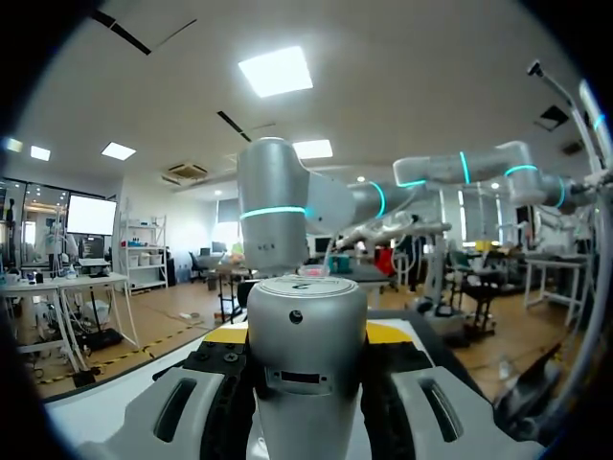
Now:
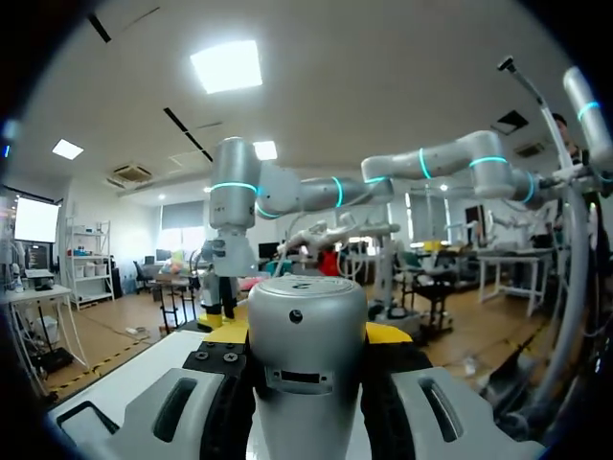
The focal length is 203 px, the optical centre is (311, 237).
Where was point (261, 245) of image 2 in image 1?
[317, 240]
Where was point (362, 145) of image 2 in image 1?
[414, 142]
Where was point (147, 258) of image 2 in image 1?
[202, 249]
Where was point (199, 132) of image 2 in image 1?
[254, 133]
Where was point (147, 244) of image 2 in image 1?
[203, 237]
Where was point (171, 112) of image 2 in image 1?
[225, 115]
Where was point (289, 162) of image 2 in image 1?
[342, 160]
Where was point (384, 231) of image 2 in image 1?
[436, 229]
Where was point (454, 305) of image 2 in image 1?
[499, 308]
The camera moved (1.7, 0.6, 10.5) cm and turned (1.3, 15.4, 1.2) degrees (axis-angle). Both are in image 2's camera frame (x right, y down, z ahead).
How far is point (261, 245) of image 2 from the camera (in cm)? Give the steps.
Match in image 1: (317, 240)
Lens distortion: small
With the camera's turn undone = (317, 240) rotated by (-1.3, -15.4, -1.2) degrees = (262, 245)
Parallax in x = 262 - 261 = 1 px, too small to triangulate
Depth by eye: about 477.9 cm
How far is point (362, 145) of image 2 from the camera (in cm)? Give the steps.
Match in image 1: (414, 142)
Lens distortion: too large to triangulate
Depth by eye: about 300.7 cm
